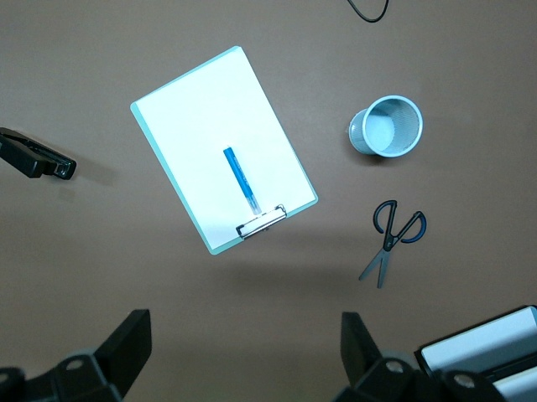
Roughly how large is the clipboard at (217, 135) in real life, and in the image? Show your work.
Actual span ≈ 30.6 cm
Endpoints: (184, 75), (267, 227)
Span in pixels = √((267 − 184)² + (227 − 75)²) = 173 px
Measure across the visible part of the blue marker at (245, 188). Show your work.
Actual span ≈ 12.9 cm
Endpoints: (226, 148), (258, 214)
Span in pixels = √((258 − 226)² + (214 − 148)²) = 73 px
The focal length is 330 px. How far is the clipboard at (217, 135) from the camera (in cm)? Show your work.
Distance from the camera = focal length × actual span ÷ span in pixels = 330 × 30.6 ÷ 173 = 58.4 cm
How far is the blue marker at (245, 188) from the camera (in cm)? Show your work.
Distance from the camera = focal length × actual span ÷ span in pixels = 330 × 12.9 ÷ 73 = 58.3 cm
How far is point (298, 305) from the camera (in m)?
0.60
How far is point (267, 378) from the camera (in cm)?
62.1
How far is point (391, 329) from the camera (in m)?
0.61
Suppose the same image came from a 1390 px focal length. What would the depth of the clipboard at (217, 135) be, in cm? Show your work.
Distance from the camera = focal length × actual span ÷ span in pixels = 1390 × 30.6 ÷ 173 = 245.9 cm
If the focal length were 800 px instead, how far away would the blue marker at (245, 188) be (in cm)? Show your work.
Distance from the camera = focal length × actual span ÷ span in pixels = 800 × 12.9 ÷ 73 = 141.4 cm
